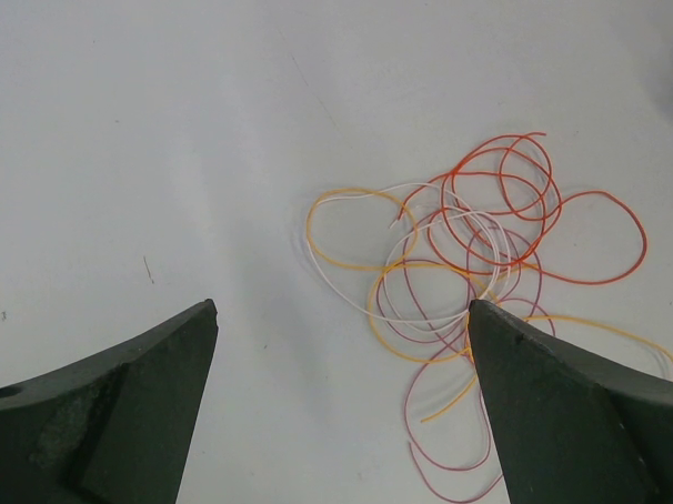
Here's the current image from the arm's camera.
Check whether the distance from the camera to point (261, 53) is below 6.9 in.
no

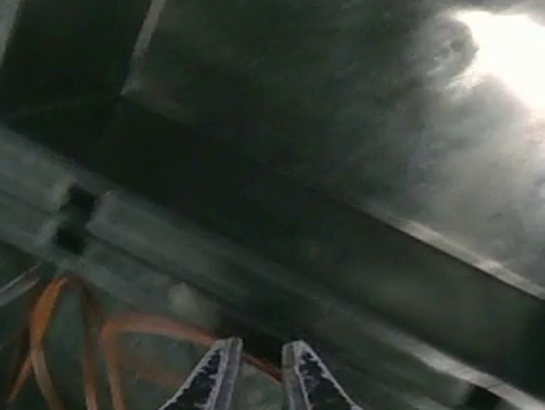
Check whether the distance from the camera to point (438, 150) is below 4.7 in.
no

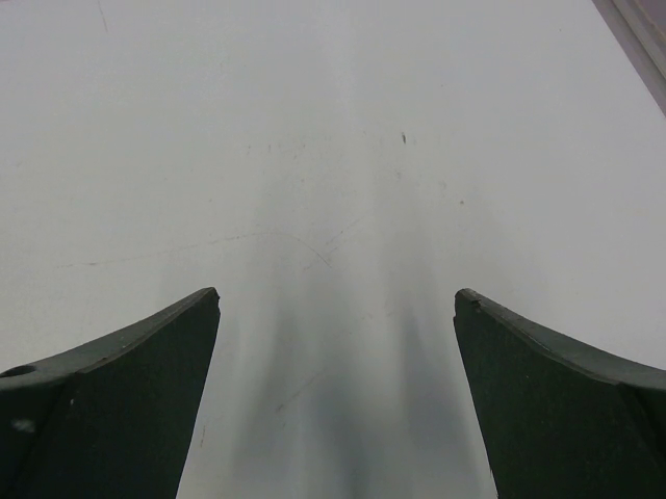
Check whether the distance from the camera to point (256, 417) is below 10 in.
yes

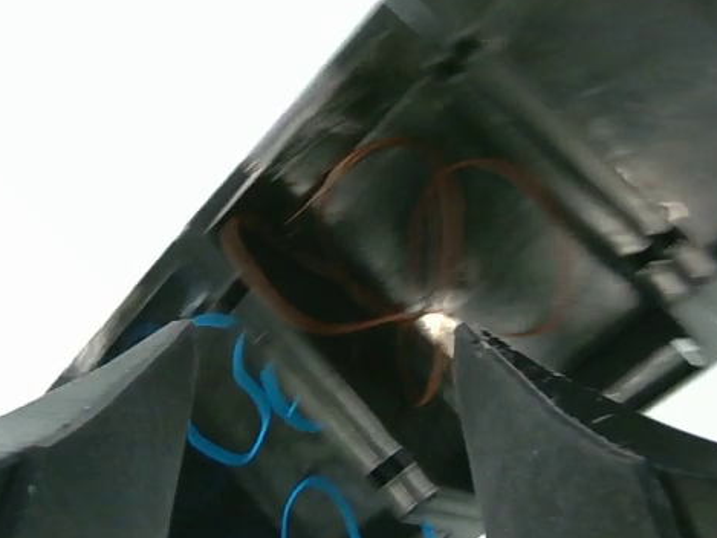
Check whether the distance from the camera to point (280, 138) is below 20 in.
yes

